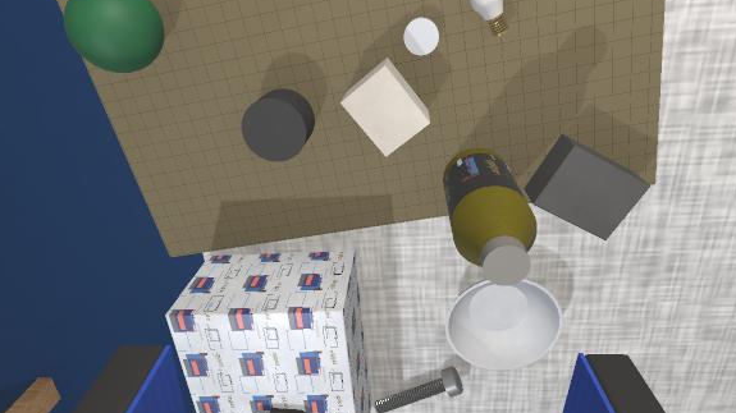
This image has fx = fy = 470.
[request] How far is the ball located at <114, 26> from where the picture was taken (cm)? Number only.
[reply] 34.0
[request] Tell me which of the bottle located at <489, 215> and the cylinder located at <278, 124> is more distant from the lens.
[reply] cylinder
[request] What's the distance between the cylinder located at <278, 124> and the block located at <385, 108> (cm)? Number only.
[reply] 8.9
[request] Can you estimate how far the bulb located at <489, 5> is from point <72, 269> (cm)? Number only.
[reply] 147.1
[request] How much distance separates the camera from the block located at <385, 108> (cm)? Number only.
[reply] 36.7
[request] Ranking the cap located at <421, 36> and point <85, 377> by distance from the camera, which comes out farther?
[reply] point <85, 377>
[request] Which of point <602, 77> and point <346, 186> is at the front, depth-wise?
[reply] point <602, 77>
